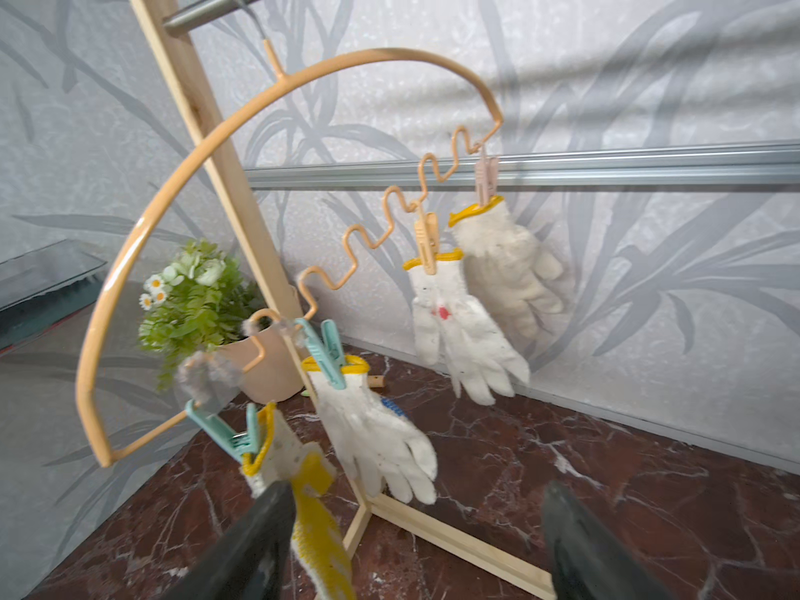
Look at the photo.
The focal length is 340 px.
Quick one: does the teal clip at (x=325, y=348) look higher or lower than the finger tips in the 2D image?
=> Higher
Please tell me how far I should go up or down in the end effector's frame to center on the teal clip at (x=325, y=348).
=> 0.056 m down
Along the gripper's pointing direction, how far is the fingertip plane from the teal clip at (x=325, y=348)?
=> Roughly 0.152 m
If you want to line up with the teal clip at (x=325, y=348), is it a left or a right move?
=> Left
